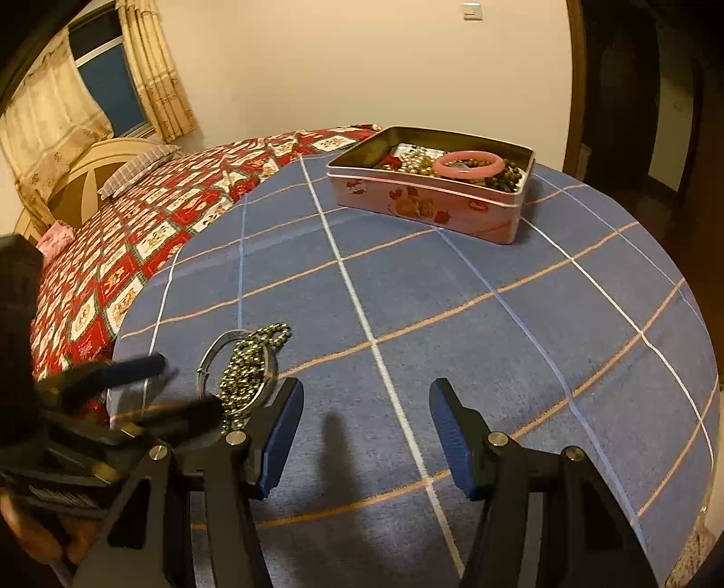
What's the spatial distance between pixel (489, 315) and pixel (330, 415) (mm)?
Approx. 116 mm.
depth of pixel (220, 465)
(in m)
Approx. 0.061 m.
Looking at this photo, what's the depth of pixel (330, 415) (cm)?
Approx. 14.4 cm.
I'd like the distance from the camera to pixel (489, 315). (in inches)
Approx. 6.6 in.
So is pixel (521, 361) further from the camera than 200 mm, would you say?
No.
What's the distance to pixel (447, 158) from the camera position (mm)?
Approx. 268 mm.
